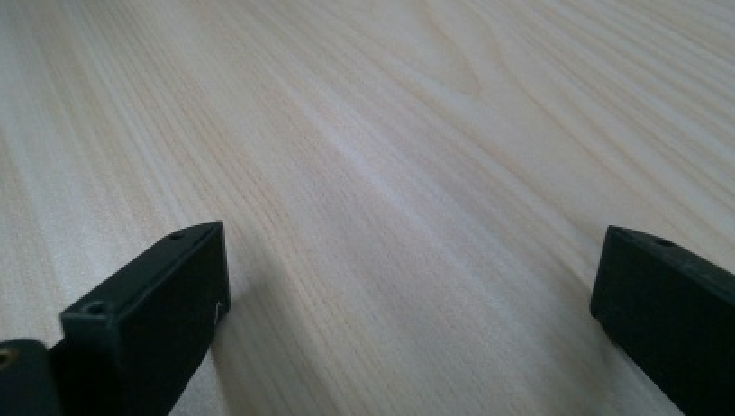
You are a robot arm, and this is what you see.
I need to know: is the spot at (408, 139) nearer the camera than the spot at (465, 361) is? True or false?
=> false
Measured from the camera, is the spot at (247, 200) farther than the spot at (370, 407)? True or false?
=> true
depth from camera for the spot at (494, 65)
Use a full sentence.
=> The estimated depth of the spot at (494, 65) from the camera is 136 millimetres.
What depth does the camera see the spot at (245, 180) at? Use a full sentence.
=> The spot at (245, 180) has a depth from the camera of 115 millimetres.
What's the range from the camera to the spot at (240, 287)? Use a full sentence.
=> The spot at (240, 287) lies at roughly 101 millimetres from the camera.
